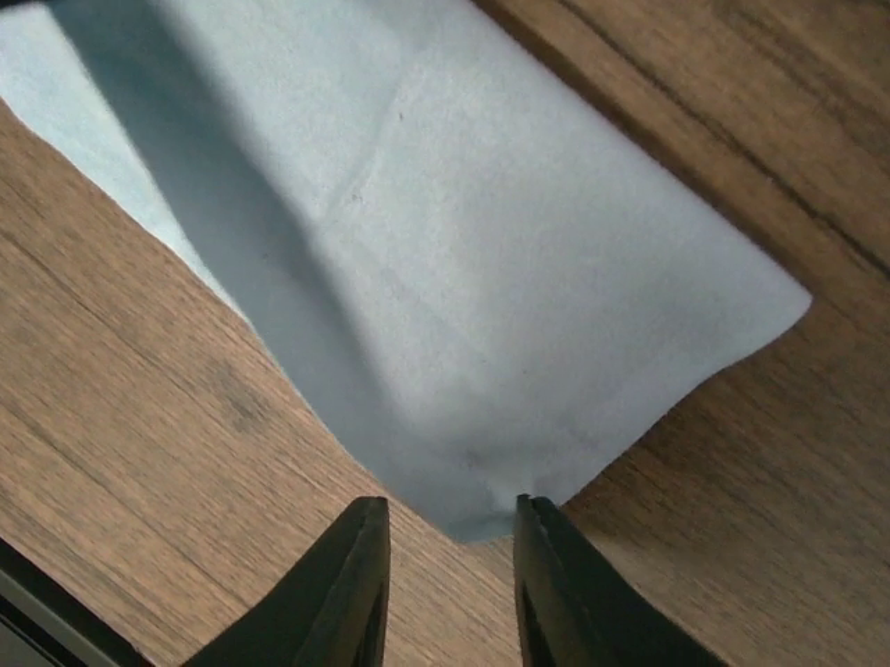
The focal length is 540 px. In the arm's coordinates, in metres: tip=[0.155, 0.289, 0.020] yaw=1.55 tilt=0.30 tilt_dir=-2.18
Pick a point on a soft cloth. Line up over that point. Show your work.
Soft cloth: at (483, 285)
Where the gripper would land: (462, 502)
Offset right in the picture: about 0.003 m
Offset up in the picture: about 0.042 m
Picture right, in the arm's axes = (cos(yaw), sin(yaw)) = (cos(1.55), sin(1.55)) = (0.021, 1.000)
Picture up, in the arm's axes = (-sin(yaw), cos(yaw)) = (-1.000, 0.021)
Move = offset right * picture right + offset up * picture up = 0.003 * (0.021, 1.000) + 0.042 * (-1.000, 0.021) = (-0.042, 0.004) m
Target = tip + move = (0.155, 0.289) + (-0.042, 0.004) = (0.113, 0.293) m
Length of the move = sqrt((-0.042)^2 + 0.004^2) = 0.042 m
Lined up already (within 0.02 m)? 0.042 >= 0.02, so no
